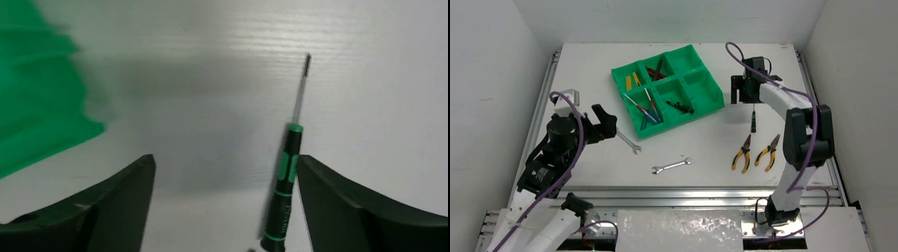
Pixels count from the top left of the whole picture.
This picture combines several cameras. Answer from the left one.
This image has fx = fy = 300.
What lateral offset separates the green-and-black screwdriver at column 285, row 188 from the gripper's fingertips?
Approximately 1.7 inches right.
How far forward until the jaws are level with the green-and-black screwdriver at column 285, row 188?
Roughly 0.9 inches ahead of the tips.
